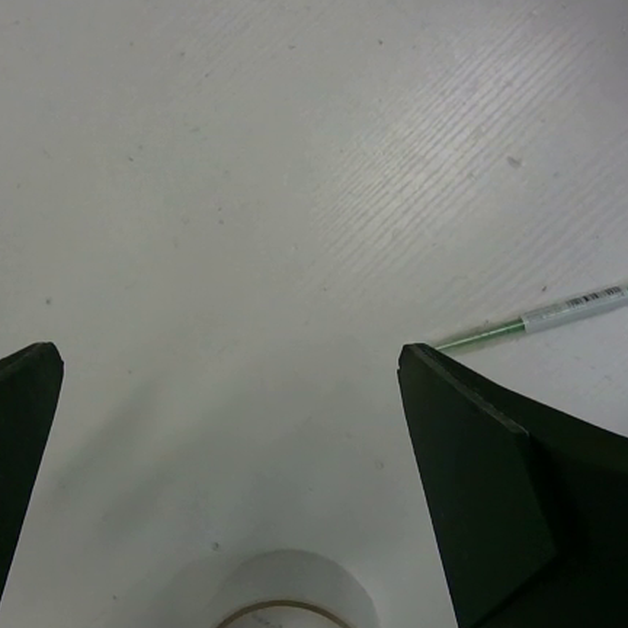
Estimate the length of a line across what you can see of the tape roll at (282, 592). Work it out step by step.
Physical size: about 7.1 cm
Opposite edges: (217, 593), (365, 593)
Apparent size = 365 - 217 = 148 px
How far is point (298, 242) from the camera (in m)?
0.280
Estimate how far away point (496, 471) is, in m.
0.092
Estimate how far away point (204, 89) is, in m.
0.287
